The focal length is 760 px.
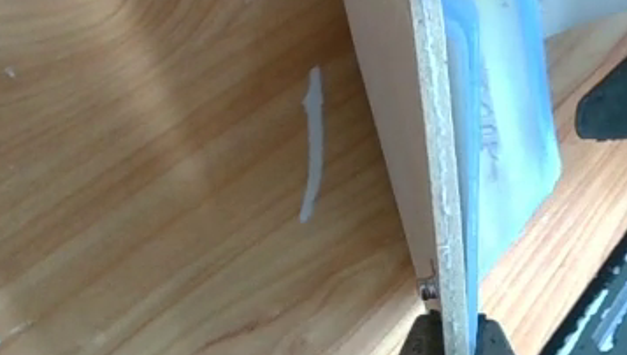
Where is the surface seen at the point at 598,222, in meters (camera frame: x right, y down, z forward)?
(0.102, 0.016, 0.261)

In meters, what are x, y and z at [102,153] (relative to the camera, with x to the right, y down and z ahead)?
(-0.035, -0.004, 0.141)

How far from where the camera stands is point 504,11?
19.1cm

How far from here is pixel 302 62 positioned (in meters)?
0.168

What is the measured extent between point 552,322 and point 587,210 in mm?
42

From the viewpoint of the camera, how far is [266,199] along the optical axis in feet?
0.537

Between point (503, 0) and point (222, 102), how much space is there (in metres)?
0.079

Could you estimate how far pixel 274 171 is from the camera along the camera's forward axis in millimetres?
165

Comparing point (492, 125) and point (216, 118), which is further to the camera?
point (492, 125)

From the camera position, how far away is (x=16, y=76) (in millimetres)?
131

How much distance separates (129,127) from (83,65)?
13 mm

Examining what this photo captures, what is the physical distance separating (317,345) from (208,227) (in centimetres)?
4.1

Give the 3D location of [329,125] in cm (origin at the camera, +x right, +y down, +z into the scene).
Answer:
(0.4, -1.1, 17.4)

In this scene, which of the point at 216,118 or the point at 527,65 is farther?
the point at 527,65

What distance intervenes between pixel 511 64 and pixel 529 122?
1.8cm

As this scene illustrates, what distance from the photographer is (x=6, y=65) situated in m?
0.130

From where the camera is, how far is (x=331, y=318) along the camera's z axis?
0.584 feet

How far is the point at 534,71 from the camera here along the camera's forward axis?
0.202 m

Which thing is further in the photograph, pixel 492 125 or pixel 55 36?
pixel 492 125

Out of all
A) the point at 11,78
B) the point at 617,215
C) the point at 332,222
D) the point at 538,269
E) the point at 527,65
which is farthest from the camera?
the point at 617,215

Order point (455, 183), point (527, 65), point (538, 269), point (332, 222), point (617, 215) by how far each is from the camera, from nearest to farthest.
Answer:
point (455, 183)
point (332, 222)
point (527, 65)
point (538, 269)
point (617, 215)

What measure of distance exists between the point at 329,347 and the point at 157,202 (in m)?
0.056

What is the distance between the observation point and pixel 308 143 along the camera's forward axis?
0.171 m
